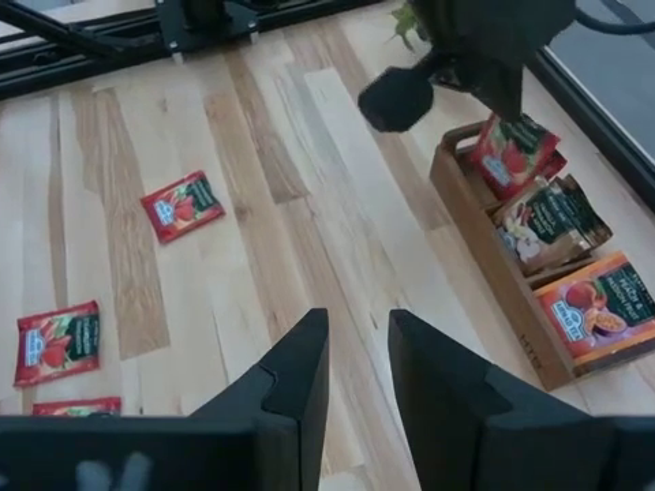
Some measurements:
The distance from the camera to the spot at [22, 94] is 57.0 centimetres.
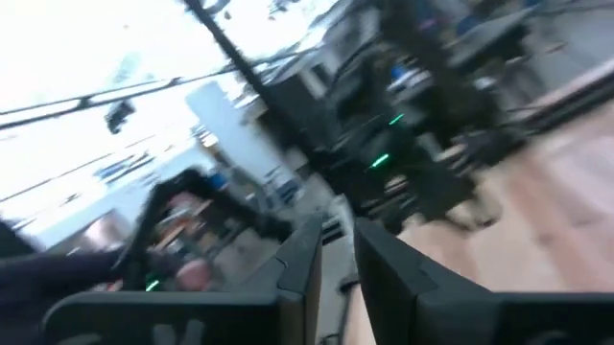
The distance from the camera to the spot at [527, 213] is 47.9 centimetres.
